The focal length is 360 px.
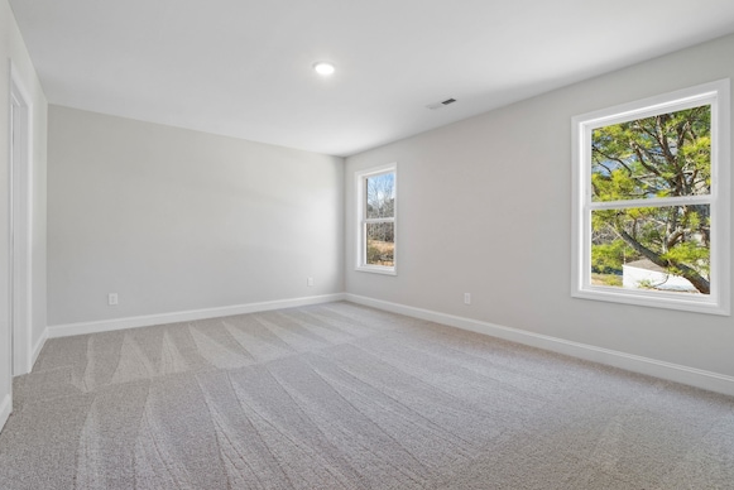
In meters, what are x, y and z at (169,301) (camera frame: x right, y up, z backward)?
(-2.43, -0.69, -4.43)

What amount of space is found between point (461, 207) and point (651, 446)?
281cm

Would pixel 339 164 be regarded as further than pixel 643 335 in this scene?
Yes

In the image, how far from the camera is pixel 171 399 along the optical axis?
2.39 m

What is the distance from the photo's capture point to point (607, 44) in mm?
2572

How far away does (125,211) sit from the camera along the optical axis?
13.6 feet

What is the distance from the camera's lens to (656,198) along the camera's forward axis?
2.85 m

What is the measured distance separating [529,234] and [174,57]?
11.5ft

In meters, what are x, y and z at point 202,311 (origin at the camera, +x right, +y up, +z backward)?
(-2.13, -0.86, -4.64)

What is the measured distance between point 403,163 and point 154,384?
12.6 ft

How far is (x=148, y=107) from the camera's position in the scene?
3.83 metres

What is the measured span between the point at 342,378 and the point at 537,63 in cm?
294

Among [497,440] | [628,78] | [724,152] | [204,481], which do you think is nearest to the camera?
[204,481]

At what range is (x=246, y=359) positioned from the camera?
3.17 meters

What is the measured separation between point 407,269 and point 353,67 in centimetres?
281

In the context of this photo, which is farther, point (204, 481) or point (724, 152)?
point (724, 152)

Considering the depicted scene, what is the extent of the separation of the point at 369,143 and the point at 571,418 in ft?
13.7

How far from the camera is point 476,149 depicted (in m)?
4.06

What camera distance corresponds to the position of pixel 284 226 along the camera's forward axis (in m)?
5.42

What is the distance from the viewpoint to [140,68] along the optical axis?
2.96 m

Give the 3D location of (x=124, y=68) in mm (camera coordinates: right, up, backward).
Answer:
(-2023, 1472, -2957)

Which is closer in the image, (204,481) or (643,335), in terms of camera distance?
(204,481)

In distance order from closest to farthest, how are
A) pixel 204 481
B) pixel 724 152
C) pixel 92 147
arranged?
pixel 204 481
pixel 724 152
pixel 92 147
